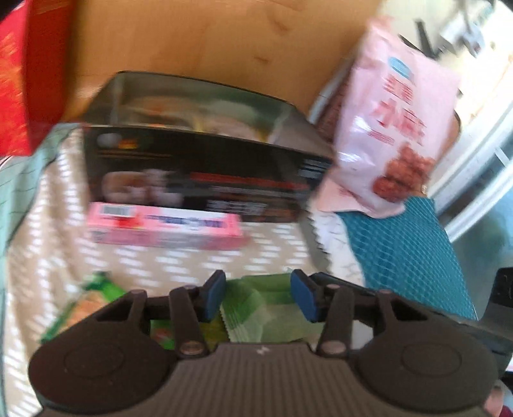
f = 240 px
true width of the pink carton at (111, 223): 1.2 inches
lens-to-pink snack bag at (396, 116) distance: 8.1 inches
the pink carton at (111, 223) camera distance: 5.6 inches
